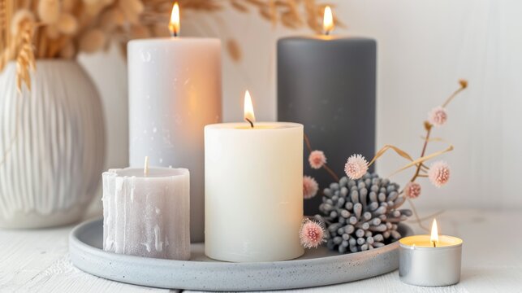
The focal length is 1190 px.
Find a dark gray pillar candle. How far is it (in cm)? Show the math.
Location: (328, 98)
Edge pixels: (317, 212), (321, 36)
Span in the image = √((321 − 317)² + (212 − 36)²) = 176 px
True span ≈ 13.4 cm
Distance from the camera = focal length × true span / span in the image = 1190 × 13.4 / 176 = 90.6 cm
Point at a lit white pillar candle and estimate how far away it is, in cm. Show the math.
Location: (253, 190)
Edge pixels: (248, 97), (252, 260)
Span in the image = √((252 − 248)² + (260 − 97)²) = 163 px
True span ≈ 11.0 cm
Distance from the camera = focal length × true span / span in the image = 1190 × 11.0 / 163 = 80.3 cm
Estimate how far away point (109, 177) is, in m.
0.808
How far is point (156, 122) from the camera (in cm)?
87.8
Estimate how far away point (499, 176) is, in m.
1.074
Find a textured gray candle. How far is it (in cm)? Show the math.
Location: (174, 107)
Edge pixels: (168, 37), (191, 239)
Span in the image = √((191 − 168)² + (239 − 37)²) = 203 px
True span ≈ 14.9 cm
Distance from the camera = focal length × true span / span in the image = 1190 × 14.9 / 203 = 87.3 cm
